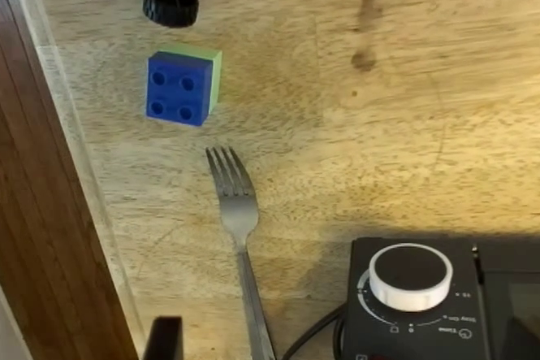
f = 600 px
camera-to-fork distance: 399 mm
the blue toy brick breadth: 35 mm
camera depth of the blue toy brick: 316 mm
